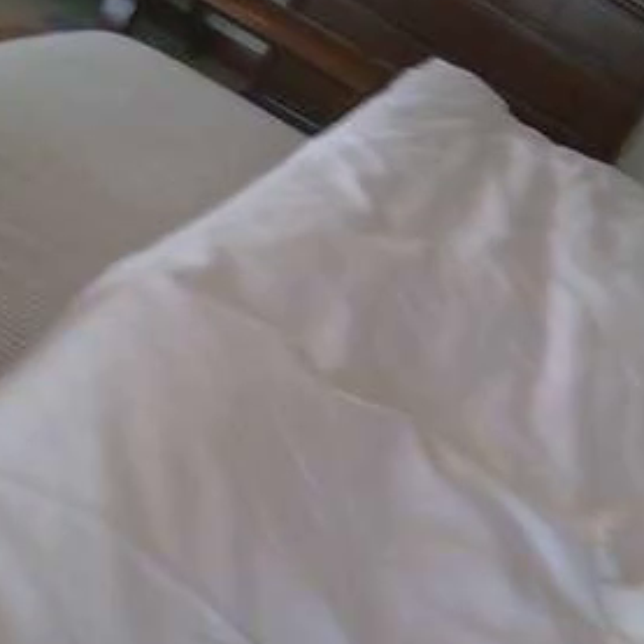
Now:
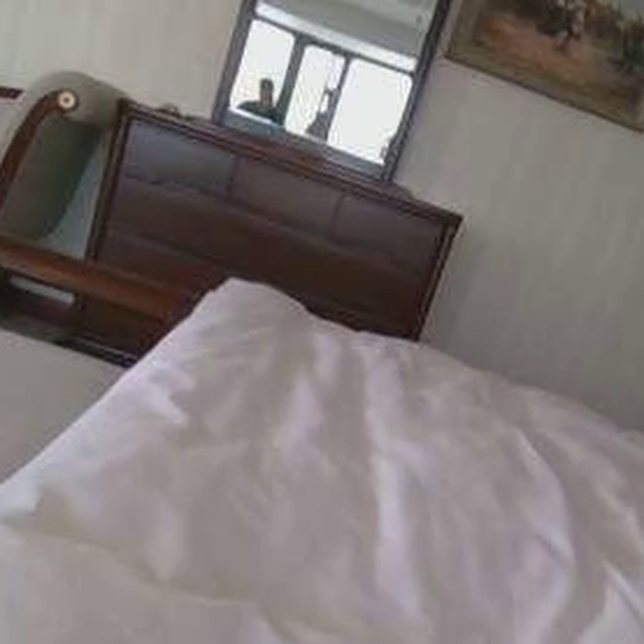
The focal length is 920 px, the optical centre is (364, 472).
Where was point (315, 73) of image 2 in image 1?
out of view
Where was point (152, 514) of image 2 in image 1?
[320, 299]
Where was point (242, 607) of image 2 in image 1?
[396, 418]
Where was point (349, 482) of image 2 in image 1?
[523, 307]
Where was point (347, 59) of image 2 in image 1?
out of view
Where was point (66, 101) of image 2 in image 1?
out of view
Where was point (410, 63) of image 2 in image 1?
out of view
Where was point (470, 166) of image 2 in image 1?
out of view
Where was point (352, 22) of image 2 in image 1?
out of view
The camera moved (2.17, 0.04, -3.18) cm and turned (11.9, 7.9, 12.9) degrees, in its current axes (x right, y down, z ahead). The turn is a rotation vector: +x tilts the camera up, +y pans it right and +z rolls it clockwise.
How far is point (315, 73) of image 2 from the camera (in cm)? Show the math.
Match in image 1: out of view, so can't triangulate
Depth ≈ 327.4 cm
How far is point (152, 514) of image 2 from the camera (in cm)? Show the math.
Match in image 1: (320, 299)
Lens distortion: small
Without the rotation = (320, 299) rotated by (-11.9, -7.9, -12.9) degrees = (177, 518)
Parallax in x = 177 - 152 = 25 px
Pixels from centre = 177 - 364 = -187 px
Depth = (focal length × move right - pixels from centre × move ahead) / parallax = (920 × 2.17 - (-187) × (-3.18)) / 25 = (1996.4 - 594.66) / 25 = 1401.74 / 25 = 56.1 cm
